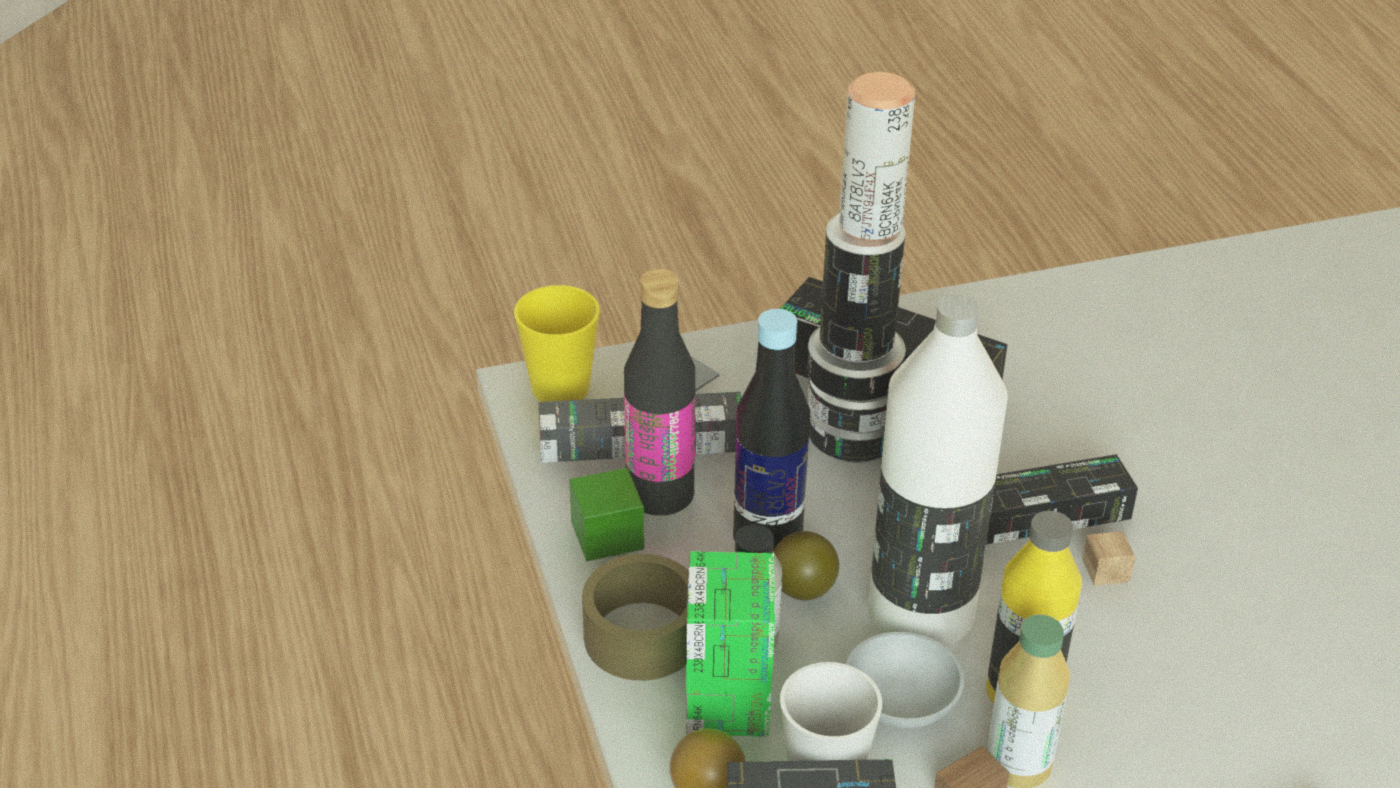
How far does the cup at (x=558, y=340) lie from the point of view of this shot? 1.70 m
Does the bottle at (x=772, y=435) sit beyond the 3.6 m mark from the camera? no
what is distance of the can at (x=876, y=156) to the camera 1.52 m
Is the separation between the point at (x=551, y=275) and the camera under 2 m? no
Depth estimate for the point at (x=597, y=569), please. 1.53 m
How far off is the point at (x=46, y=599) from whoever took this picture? 2.86 m
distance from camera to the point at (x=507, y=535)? 2.98 m
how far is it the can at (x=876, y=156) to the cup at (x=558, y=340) 0.35 m
